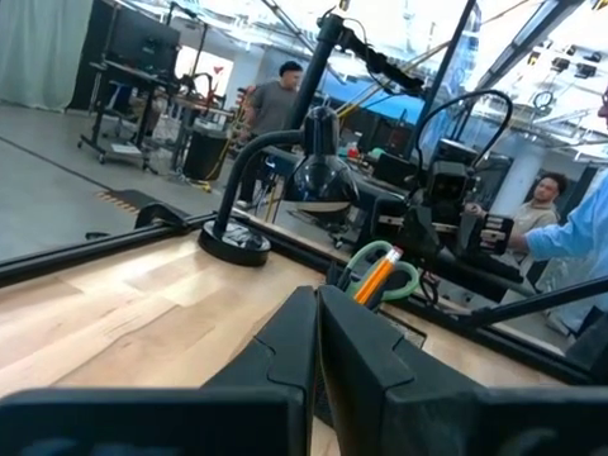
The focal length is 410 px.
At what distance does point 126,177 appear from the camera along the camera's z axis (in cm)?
300.1

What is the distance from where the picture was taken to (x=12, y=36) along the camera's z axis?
355.0 cm

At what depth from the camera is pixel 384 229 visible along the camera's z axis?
23.87 inches

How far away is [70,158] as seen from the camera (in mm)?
2988

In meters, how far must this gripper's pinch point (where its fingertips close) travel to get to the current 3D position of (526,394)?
0.08

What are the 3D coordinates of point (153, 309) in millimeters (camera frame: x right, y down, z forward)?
(-144, 78, 383)

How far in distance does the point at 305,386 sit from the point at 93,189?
2931 millimetres

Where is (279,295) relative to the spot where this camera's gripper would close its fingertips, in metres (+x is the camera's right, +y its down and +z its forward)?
(-0.033, 0.060, 0.375)

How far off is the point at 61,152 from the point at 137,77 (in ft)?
2.93

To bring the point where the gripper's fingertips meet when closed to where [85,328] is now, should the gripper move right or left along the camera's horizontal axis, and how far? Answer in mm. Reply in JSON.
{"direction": "left", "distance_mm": 187}

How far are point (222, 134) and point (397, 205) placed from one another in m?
3.02

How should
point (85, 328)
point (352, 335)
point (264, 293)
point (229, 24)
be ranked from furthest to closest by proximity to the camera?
1. point (229, 24)
2. point (264, 293)
3. point (85, 328)
4. point (352, 335)

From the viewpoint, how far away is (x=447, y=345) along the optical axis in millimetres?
502

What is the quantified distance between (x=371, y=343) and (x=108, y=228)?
2421 mm

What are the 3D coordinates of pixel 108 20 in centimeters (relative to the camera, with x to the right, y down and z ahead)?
(-188.3, -199.2, 382.0)

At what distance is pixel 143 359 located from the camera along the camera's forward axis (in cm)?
32.2

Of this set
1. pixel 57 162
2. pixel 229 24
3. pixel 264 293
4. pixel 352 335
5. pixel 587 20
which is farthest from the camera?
pixel 229 24

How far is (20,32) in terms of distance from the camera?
3574mm

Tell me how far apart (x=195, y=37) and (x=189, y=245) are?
3.85 metres

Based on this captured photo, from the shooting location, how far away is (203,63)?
12.762 feet

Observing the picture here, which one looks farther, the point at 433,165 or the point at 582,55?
the point at 582,55

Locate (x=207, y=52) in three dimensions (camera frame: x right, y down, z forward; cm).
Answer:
(-92.5, -166.7, 384.8)

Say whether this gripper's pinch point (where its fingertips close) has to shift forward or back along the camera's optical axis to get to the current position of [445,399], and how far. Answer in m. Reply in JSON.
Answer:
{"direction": "back", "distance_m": 0.068}

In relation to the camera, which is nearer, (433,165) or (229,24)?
(433,165)

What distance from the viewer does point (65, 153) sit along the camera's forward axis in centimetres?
307.1

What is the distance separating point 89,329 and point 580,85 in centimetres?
411.5
